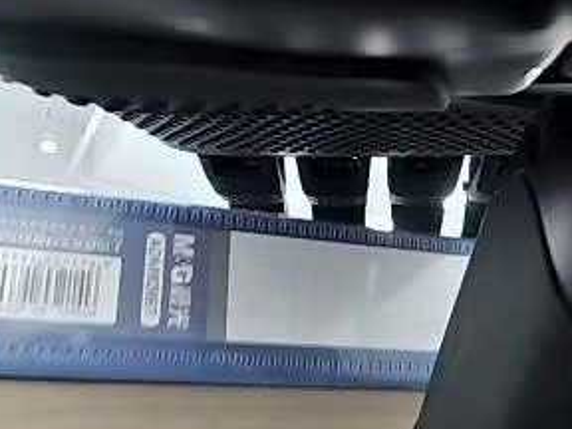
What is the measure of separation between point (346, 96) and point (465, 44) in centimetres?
1.5

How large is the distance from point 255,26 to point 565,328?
0.044 meters

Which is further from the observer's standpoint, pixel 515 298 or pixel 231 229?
pixel 231 229

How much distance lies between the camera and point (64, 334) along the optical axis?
11.2 cm

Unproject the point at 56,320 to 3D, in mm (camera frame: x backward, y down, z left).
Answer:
(-113, 19, 39)

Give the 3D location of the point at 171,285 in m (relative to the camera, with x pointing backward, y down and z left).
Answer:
(-0.120, 0.014, 0.021)

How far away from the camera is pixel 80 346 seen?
0.365 ft

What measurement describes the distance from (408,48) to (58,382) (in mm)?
83

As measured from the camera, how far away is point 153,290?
11.8cm

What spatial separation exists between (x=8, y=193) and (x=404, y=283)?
0.255ft

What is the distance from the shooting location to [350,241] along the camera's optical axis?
0.134 meters

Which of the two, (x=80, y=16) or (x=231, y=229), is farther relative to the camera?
(x=231, y=229)

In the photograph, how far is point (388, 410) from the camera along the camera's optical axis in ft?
0.380

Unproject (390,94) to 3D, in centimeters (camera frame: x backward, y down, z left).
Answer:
(-6.6, -1.3, -1.1)

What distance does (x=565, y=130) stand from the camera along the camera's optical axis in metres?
0.061

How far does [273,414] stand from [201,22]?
7.5 centimetres

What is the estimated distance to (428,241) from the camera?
0.463ft

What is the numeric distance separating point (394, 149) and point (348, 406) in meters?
0.051

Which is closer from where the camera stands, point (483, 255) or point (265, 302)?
point (483, 255)

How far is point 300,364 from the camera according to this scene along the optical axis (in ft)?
0.393

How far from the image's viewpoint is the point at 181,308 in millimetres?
118
